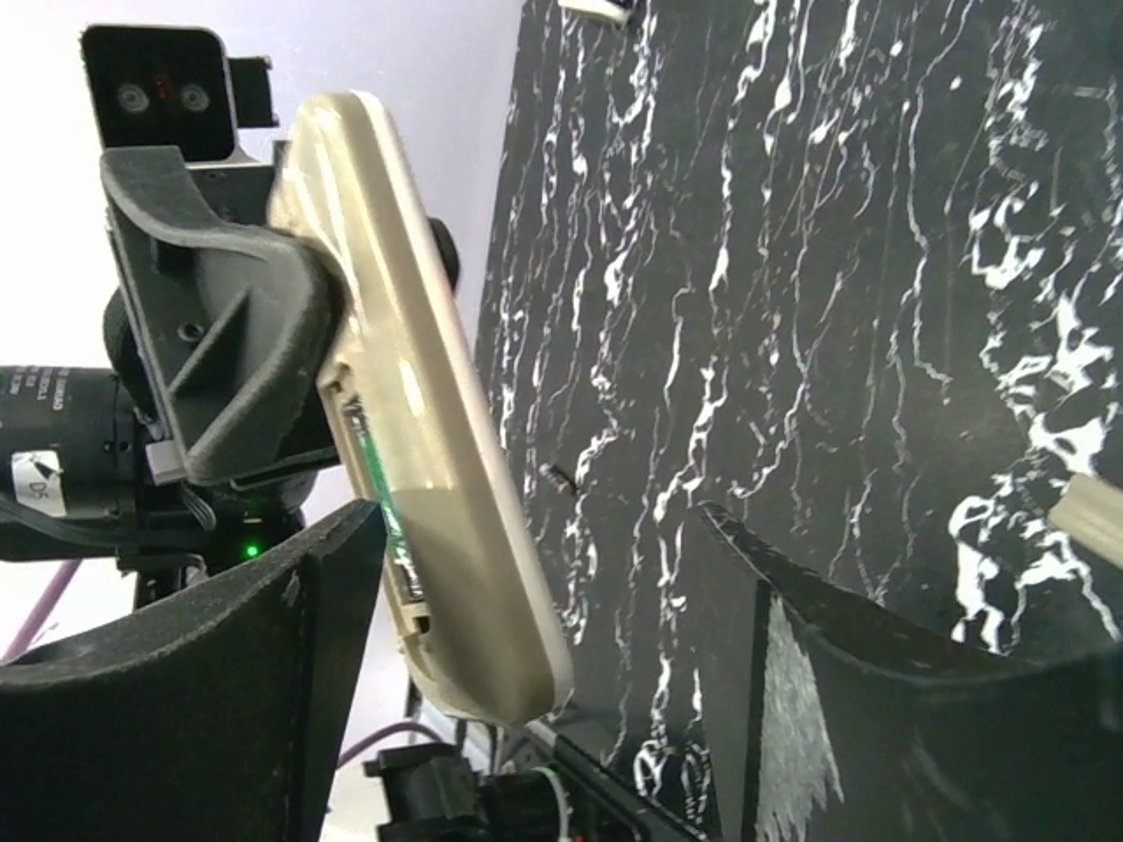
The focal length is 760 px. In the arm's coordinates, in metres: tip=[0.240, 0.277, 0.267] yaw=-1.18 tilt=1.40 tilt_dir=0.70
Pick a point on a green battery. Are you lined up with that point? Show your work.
Green battery: at (399, 548)
Where the gripper would land if lowered vertically: (528, 518)
Gap right in the image ≈ -0.019 m
Gap up in the image ≈ -0.004 m
Image right, in the arm's axes = (cos(yaw), sin(yaw)) = (cos(-1.18), sin(-1.18)) = (0.381, -0.925)
Image up, in the arm's axes = (-sin(yaw), cos(yaw)) = (0.925, 0.381)
Move = gap right × image right + gap up × image up = -0.019 × (0.381, -0.925) + (-0.004) × (0.925, 0.381) = (-0.011, 0.016) m
New position = tip + move = (0.240, 0.277) + (-0.011, 0.016) = (0.229, 0.293) m
Distance to move = √((-0.011)² + 0.016²) = 0.019 m
Lined up (within 0.02 m)? 0.019 < 0.02, so yes
